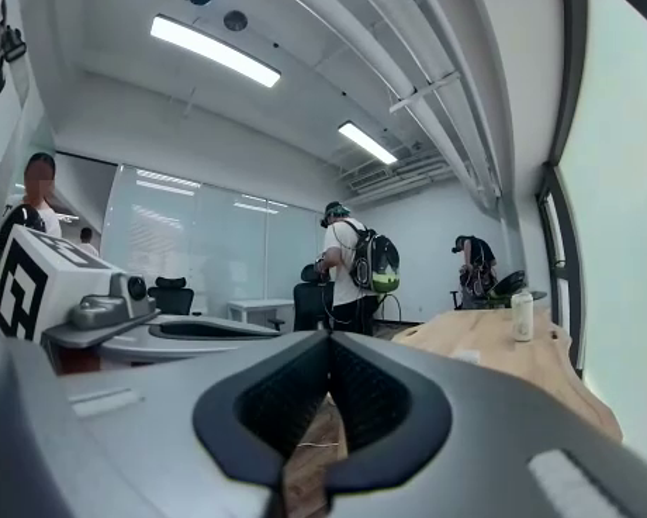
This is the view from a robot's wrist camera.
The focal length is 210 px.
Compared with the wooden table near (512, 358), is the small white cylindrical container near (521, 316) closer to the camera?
no
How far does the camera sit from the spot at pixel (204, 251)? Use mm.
Maybe 2715 millimeters.
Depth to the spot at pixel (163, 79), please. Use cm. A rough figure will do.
I'd say 180 centimeters.
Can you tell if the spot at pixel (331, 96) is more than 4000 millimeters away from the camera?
no
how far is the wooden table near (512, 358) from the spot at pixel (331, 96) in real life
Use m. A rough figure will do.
Roughly 3.15 meters.
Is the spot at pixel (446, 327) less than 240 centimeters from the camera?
yes
